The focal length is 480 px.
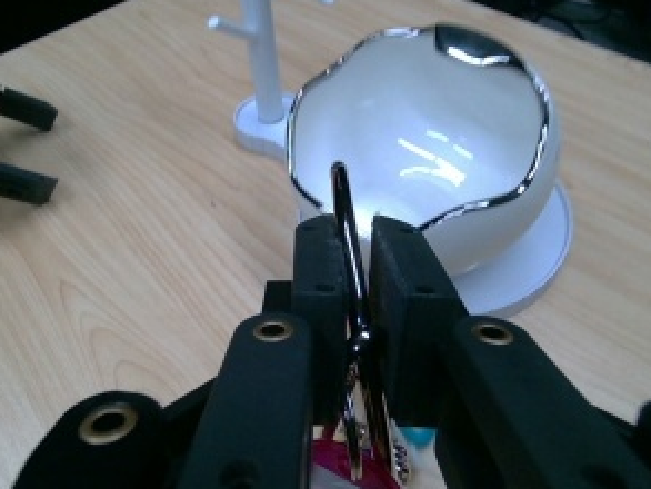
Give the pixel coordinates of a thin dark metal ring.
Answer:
(341,212)

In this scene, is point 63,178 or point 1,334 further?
point 63,178

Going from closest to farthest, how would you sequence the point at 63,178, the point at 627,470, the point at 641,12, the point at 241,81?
1. the point at 627,470
2. the point at 63,178
3. the point at 241,81
4. the point at 641,12

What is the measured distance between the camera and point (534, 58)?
42.4 cm

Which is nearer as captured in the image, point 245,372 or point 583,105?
point 245,372

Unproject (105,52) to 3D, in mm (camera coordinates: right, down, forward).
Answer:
(-219, -191, 472)

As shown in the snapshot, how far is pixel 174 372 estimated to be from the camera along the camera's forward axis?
25.8 centimetres

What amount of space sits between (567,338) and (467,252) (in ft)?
0.297

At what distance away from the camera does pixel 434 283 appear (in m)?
0.080

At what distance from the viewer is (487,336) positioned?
0.073m

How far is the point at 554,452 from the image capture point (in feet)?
0.164

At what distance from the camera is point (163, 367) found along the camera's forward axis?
26.0 centimetres

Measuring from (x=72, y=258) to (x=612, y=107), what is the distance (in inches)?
16.15

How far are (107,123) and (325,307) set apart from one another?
386mm

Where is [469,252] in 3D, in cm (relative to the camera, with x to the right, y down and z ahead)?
(6.5, 0.3, 21.8)

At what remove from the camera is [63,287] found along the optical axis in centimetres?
29.6

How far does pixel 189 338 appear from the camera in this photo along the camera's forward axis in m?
0.270

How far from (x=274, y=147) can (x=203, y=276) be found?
115 mm
